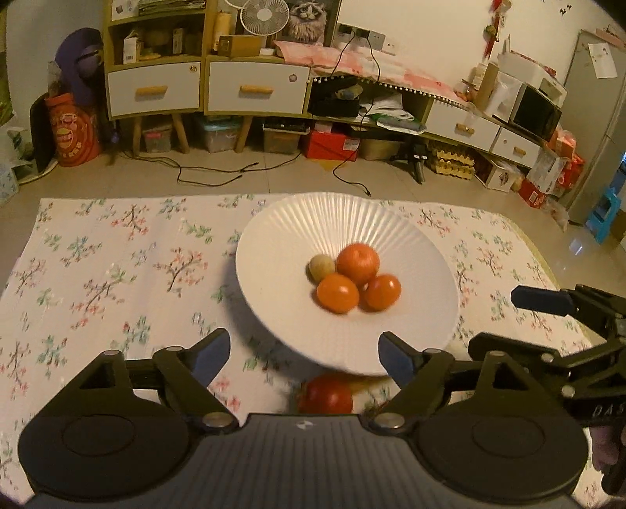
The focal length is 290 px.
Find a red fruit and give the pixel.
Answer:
[327,396]

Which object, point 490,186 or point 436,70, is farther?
point 490,186

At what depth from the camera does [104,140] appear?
3.179 feet

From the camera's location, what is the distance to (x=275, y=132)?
1.063 m

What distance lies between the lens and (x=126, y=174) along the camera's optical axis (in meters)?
0.908

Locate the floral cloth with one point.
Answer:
(117, 274)

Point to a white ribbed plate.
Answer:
(411, 333)

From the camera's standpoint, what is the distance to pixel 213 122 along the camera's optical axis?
3.250 ft

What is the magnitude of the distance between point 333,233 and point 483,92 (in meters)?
1.363

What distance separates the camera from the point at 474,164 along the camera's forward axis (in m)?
1.361

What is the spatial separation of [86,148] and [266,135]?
789 millimetres

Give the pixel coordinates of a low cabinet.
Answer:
[254, 90]

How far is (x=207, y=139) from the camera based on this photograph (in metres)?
1.031

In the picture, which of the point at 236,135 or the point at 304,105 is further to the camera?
the point at 236,135

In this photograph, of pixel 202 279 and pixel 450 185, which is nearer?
pixel 202 279

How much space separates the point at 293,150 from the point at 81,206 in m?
0.972

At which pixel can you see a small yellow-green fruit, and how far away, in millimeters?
(322, 267), 265 millimeters

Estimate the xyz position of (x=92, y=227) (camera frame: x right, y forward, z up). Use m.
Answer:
(-0.252, 0.277, 0.049)

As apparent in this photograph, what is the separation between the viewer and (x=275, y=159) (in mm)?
1099

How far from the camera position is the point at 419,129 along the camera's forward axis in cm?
105.9

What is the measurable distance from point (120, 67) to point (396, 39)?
117.2 cm

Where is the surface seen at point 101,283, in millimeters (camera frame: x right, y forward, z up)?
(-198, 234, -15)
